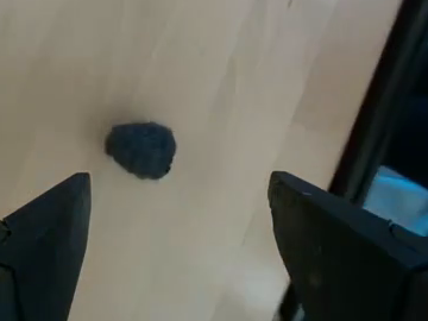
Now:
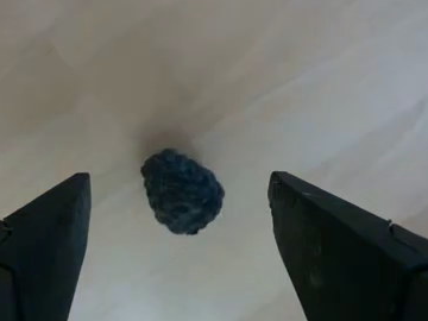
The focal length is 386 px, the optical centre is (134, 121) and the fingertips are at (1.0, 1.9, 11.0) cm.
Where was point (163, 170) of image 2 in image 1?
[120, 141]
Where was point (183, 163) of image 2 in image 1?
[130, 128]
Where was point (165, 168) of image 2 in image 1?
[121, 139]
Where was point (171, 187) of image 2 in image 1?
[133, 148]
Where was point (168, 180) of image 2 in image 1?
[127, 145]
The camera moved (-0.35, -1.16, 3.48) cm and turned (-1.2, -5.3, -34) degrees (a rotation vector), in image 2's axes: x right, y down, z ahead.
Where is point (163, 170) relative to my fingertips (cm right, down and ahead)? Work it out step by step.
Same point in image 1: (120, 141)
Lens distortion: small
With the camera's turn undone = (120, 141) rotated by (1.2, 5.3, 34) degrees = (147, 132)
Parallax in y = 132 - 170 = -38 px
Pixels from centre = 132 - 121 = 11 px
Depth = (focal length * move down - pixels from centre * move ahead) / parallax = (386 * (-1.16) - 11 * 3.48) / (-38) = (-447.76 - 38.28) / (-38) = -486.04 / (-38) = 12.8 cm
Right of the camera = (x - centre x) * depth / focal length = (163 - 134) * 12.8 / 386 = 1.0 cm
Down from the camera = (y - centre y) * depth / focal length = (170 - 121) * 12.8 / 386 = 1.6 cm
Offset = (right, down, depth) - fingertips = (1.0, 1.6, 12.8) - (1.0, 1.9, 11.0) = (0.0, -0.3, 1.8) cm
Is that point where the fingertips would close? no
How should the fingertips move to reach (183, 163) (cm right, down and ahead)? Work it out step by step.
Same point in image 1: (130, 128)
Lens distortion: small
With the camera's turn undone = (130, 128) rotated by (1.2, 5.3, 34) degrees = (163, 127)
Parallax in y = 127 - 163 = -36 px
Pixels from centre = 127 - 121 = 6 px
Depth = (focal length * move down - pixels from centre * move ahead) / parallax = (386 * (-1.16) - 6 * 3.48) / (-36) = (-447.76 - 20.88) / (-36) = -468.64 / (-36) = 13.0 cm
Right of the camera = (x - centre x) * depth / focal length = (183 - 134) * 13.0 / 386 = 1.7 cm
Down from the camera = (y - centre y) * depth / focal length = (163 - 121) * 13.0 / 386 = 1.4 cm
Offset = (right, down, depth) - fingertips = (1.7, 1.4, 13.0) - (1.0, 1.9, 11.0) = (0.7, -0.5, 2.0) cm
Is that point where the fingertips would close? no
